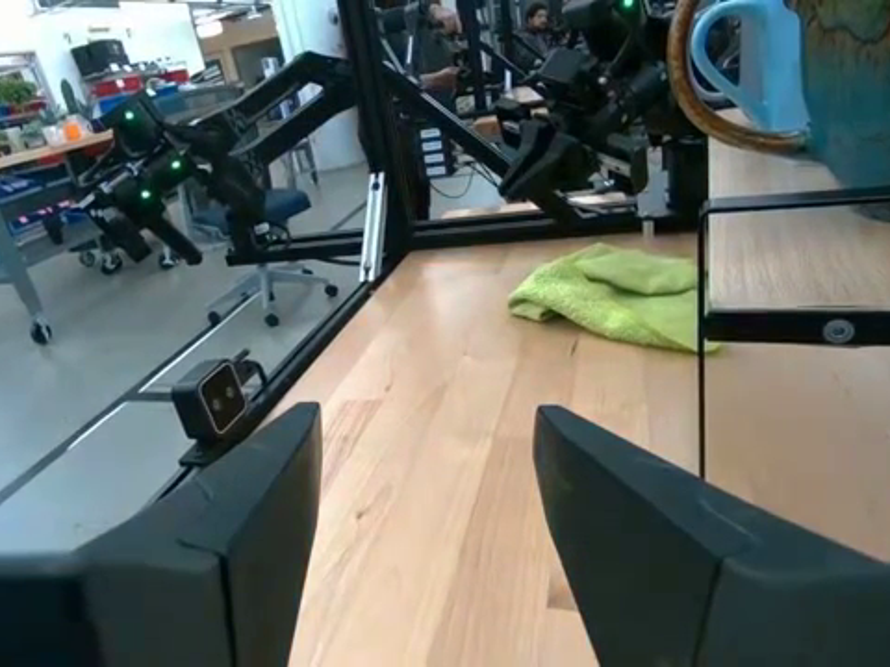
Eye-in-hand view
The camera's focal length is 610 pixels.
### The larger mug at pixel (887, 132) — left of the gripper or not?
Nope

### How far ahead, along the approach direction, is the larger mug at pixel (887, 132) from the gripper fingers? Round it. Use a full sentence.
The forward offset of the larger mug at pixel (887, 132) from the gripper's fingertips along the gripper's pointing direction is 5 inches.

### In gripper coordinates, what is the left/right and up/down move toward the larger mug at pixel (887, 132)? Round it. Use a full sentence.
To center the larger mug at pixel (887, 132) on the tool axis, the gripper moves 6 inches right and 2 inches up.

